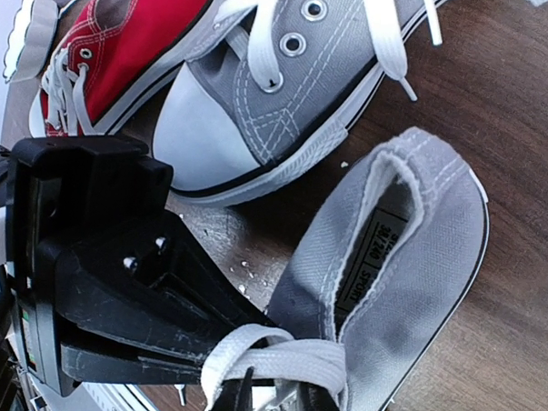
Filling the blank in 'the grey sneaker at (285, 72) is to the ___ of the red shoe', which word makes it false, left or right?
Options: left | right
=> left
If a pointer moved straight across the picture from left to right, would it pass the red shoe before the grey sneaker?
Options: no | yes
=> yes
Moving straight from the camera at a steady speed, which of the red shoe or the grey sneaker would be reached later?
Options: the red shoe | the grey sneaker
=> the red shoe
